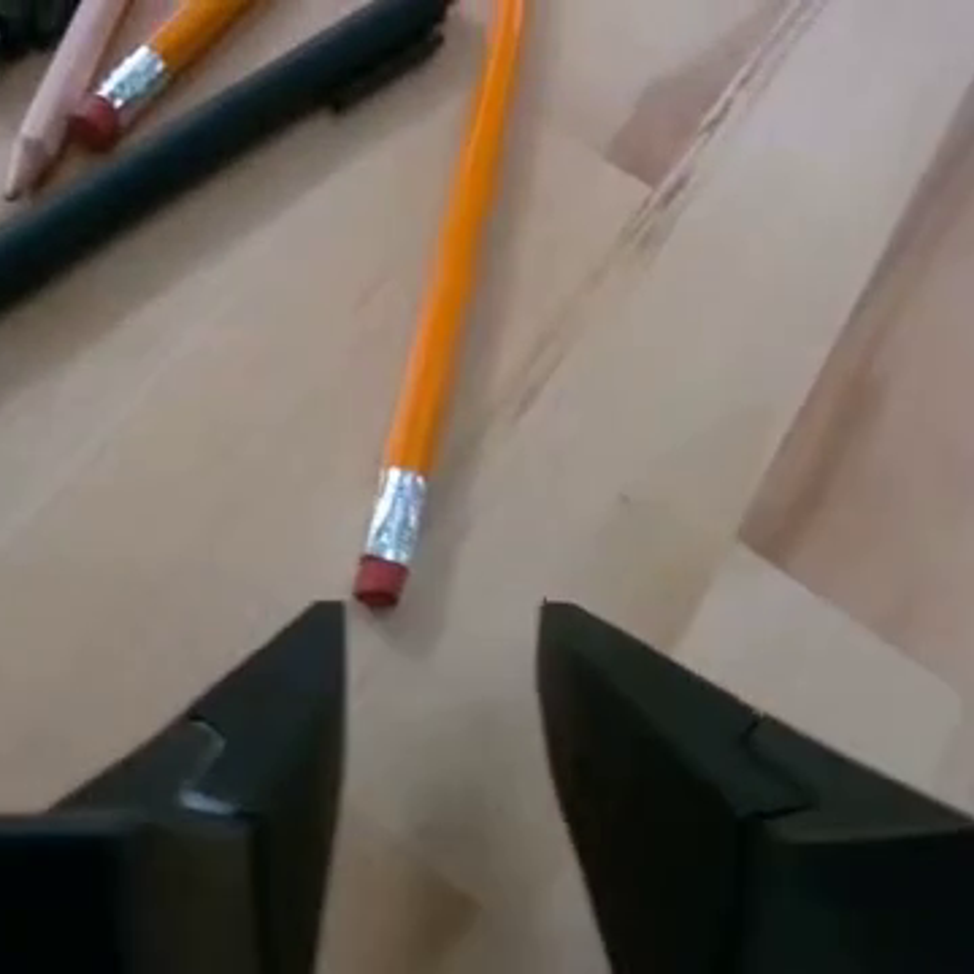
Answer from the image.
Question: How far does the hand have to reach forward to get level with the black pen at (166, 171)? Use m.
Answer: To be level with the black pen at (166, 171), the gripper must still advance 0.062 metres.

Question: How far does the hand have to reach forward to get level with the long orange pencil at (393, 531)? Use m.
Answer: To be level with the long orange pencil at (393, 531), the gripper must still advance 0.025 metres.

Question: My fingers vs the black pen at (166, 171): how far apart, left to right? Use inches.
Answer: To be in line with the black pen at (166, 171), the fingertips should slide 1.8 inches left.

